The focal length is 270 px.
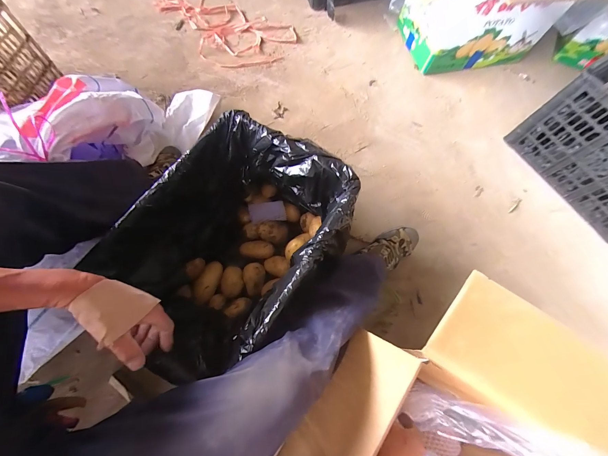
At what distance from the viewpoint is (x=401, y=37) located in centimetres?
102.9

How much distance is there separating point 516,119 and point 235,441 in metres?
1.201

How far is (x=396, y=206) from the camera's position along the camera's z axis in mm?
850

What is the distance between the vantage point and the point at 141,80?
37.28 inches

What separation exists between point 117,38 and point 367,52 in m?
0.903

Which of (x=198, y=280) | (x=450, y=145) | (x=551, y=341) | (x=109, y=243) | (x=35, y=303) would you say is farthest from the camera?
(x=450, y=145)

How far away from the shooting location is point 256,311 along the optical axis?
20.79 inches

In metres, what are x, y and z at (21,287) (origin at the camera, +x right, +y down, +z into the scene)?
(-0.305, 0.064, 0.293)

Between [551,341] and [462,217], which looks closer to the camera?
[551,341]

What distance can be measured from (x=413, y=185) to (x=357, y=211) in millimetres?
203

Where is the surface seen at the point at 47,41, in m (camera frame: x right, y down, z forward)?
(-0.846, -0.613, 0.889)

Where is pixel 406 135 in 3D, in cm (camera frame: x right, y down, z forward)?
(34.6, -31.1, 92.8)

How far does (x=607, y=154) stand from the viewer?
0.734 meters

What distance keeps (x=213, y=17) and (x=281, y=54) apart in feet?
1.067

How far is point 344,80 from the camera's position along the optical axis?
983 millimetres

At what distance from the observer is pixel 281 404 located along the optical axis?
33.6cm

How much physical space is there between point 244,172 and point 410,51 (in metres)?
0.818

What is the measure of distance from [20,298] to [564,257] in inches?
46.45

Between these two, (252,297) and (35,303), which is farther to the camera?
(252,297)

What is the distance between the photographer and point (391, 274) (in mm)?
778

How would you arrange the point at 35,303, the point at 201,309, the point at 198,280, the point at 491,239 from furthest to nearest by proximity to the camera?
the point at 491,239 → the point at 198,280 → the point at 201,309 → the point at 35,303

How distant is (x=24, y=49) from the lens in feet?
2.337

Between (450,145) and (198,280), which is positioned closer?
(198,280)
